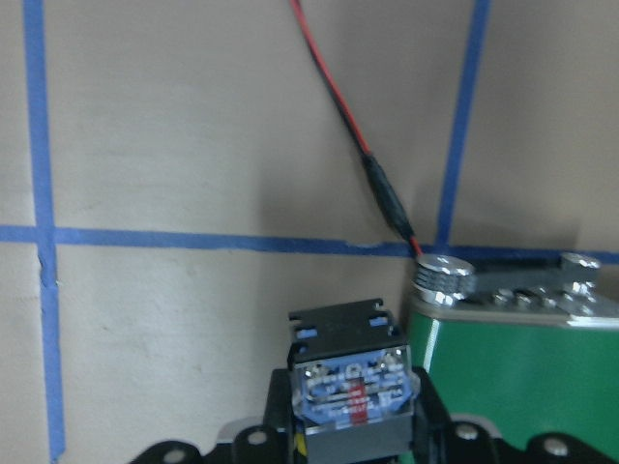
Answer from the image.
camera-to-point (574,210) minus camera-to-point (393,322)? 15.6 centimeters
What distance is point (38,296) from the camera at? 27.1 centimeters
Give me the direct distance from point (574,210) to point (390,81). 15.5 centimeters
How far into the scene is point (390,81), counting from the camera? 26.7 centimeters
depth from camera for point (522,410) 25.5 centimeters
